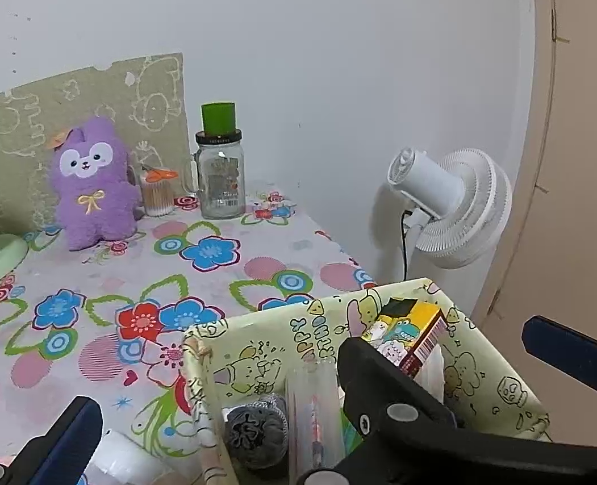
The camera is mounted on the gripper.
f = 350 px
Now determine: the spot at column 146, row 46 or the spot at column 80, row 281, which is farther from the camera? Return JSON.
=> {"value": "spot at column 146, row 46"}
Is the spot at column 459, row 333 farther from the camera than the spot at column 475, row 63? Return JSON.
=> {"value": false}
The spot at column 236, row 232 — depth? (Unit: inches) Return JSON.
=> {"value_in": 20.9}
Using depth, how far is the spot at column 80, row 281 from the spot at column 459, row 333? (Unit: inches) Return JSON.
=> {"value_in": 17.4}
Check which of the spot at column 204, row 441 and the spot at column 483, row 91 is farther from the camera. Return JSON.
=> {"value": "spot at column 483, row 91"}
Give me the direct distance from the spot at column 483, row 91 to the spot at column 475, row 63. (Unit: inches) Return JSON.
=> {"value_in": 3.6}
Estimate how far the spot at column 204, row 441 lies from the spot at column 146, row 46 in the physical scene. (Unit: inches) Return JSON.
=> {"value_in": 24.3}
